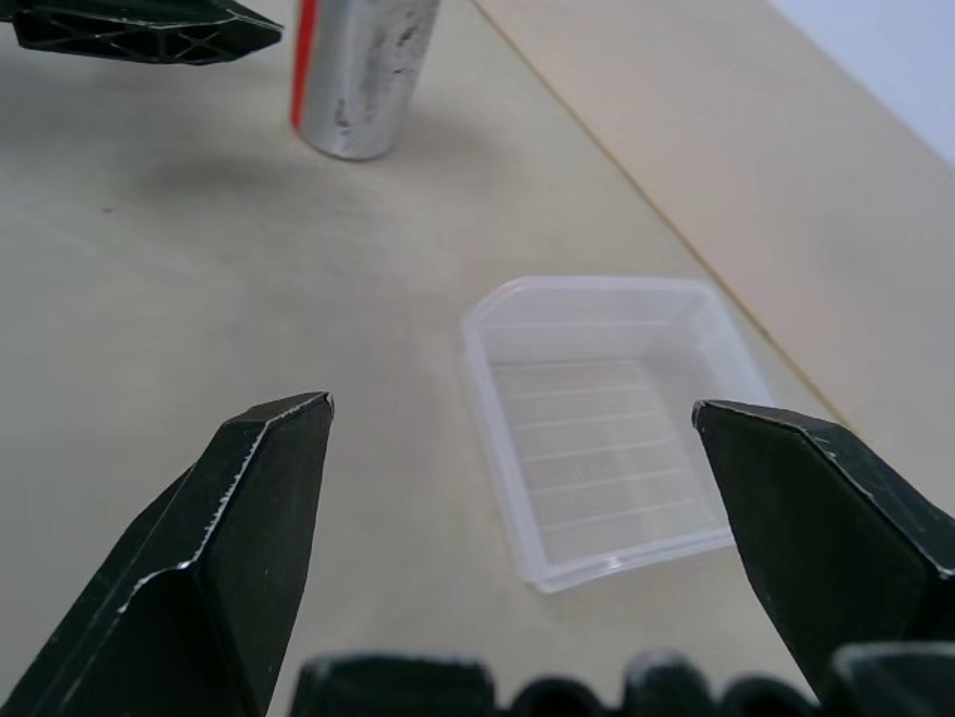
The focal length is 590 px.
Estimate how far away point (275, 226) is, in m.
0.233
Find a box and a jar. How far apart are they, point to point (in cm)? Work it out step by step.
Box: pixel (605, 426), depth ≈ 23.7 cm
Jar: pixel (363, 67), depth ≈ 23.1 cm
Offset in the image plane ≈ 17.2 cm
Depth offset = 23.7 − 23.1 = 0.6 cm
Straight-line distance = √(offset in the image plane² + depth offset²) = √(17.2² + 0.6²) = 17.2 cm
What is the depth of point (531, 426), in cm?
22.4
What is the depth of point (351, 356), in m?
0.212
